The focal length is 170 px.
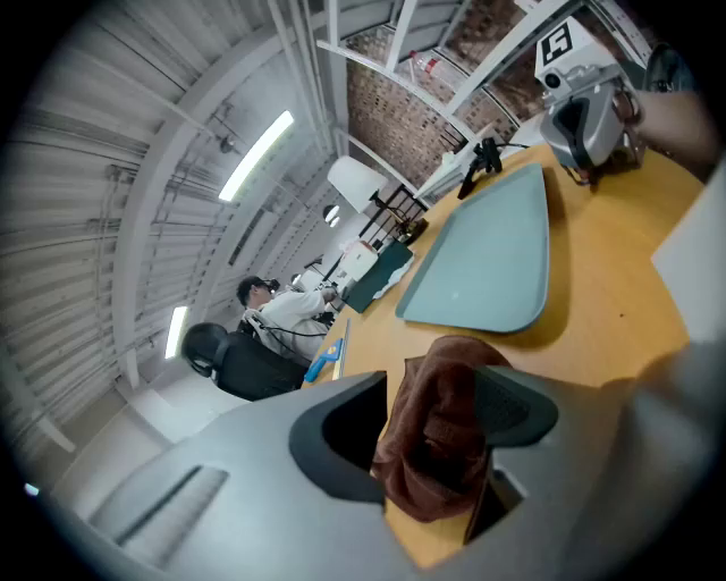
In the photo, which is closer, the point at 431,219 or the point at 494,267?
the point at 494,267

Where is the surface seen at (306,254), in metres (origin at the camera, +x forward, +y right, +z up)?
(4.572, -1.647, 0.939)

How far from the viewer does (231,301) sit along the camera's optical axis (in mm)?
4303

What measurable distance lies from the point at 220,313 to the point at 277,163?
13.799ft

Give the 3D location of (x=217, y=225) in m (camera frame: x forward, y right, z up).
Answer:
(2.223, -2.470, 1.051)

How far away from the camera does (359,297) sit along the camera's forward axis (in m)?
0.504

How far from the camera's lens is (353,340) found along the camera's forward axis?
1.429ft

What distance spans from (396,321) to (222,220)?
11.105 ft

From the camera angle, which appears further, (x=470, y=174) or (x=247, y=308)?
(x=247, y=308)

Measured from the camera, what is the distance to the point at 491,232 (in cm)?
23.7

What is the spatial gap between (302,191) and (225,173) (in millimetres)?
2186

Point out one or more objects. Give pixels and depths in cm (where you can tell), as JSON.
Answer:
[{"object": "cloth", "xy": [438, 443]}, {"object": "tray", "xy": [489, 255], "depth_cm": 21.3}]

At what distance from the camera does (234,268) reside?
335.7 centimetres

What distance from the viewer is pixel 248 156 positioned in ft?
4.255

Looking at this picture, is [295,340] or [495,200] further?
[295,340]

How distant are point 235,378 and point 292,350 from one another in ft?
1.035

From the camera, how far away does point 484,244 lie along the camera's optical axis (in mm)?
237

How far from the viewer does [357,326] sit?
1.588 feet
